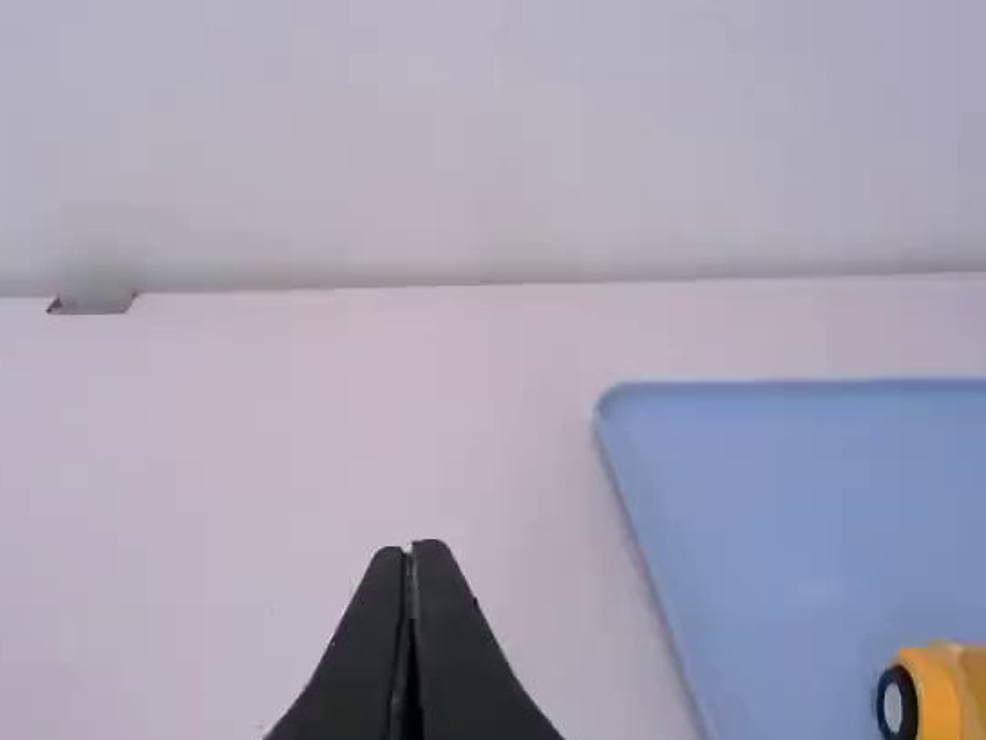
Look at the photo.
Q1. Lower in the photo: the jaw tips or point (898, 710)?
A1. point (898, 710)

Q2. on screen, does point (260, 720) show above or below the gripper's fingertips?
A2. below

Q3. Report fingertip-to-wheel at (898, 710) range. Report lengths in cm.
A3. 27.3 cm

